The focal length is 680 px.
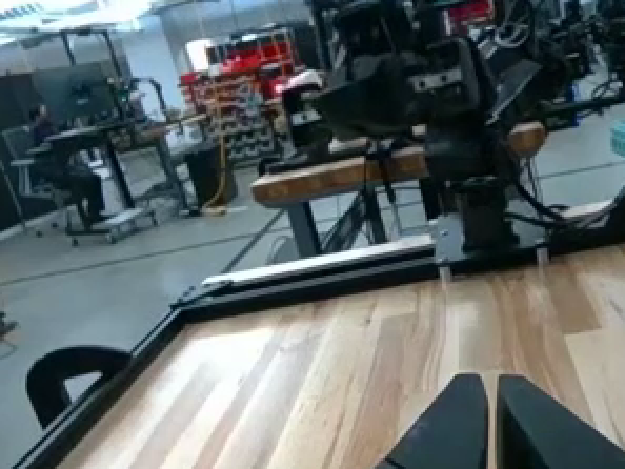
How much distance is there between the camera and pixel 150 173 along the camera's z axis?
6.566 meters

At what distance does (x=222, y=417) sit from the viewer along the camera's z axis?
0.571 m

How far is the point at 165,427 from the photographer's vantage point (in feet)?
1.912

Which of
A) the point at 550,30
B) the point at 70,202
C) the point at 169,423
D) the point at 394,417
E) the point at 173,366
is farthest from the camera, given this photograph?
the point at 70,202

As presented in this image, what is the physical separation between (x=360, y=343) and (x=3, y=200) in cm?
567.7

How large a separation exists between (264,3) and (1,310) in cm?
293.0

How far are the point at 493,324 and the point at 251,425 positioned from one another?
228 millimetres

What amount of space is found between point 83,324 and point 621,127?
4340 millimetres

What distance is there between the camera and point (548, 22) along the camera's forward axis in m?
0.549

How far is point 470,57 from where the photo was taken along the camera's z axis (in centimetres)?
56.0

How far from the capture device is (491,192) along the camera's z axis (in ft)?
2.401

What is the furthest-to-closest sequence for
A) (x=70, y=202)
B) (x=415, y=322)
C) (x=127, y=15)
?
(x=70, y=202) > (x=127, y=15) > (x=415, y=322)

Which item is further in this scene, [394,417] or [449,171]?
[449,171]

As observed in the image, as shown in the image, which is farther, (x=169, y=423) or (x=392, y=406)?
(x=169, y=423)

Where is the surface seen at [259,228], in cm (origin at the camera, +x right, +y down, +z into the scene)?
(-39.7, -4.2, 571.2)

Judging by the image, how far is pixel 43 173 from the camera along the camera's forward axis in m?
5.804

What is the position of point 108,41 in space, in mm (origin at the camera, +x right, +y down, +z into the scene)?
(-1484, -1435, 5594)

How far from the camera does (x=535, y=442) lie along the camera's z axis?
0.075 m

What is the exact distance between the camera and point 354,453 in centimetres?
46.0

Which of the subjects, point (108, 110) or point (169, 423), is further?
point (108, 110)

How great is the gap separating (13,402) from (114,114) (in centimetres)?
294.6

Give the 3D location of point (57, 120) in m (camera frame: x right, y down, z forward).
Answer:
(-1.916, -0.858, 5.777)

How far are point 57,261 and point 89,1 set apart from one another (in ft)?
6.655
